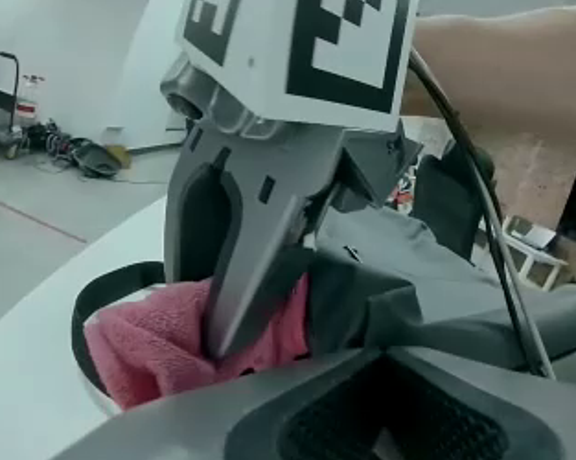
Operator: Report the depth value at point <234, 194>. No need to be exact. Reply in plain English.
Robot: It's about 13 centimeters away.
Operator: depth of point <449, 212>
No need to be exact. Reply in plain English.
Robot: Approximately 86 centimeters.
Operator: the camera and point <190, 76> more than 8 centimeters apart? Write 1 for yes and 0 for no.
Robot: 1
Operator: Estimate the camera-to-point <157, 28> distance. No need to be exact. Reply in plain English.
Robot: Close to 270 centimeters.
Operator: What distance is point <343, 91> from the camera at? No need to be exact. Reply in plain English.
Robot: Close to 9 centimeters.
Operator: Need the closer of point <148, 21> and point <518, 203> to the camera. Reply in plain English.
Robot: Closer: point <148, 21>
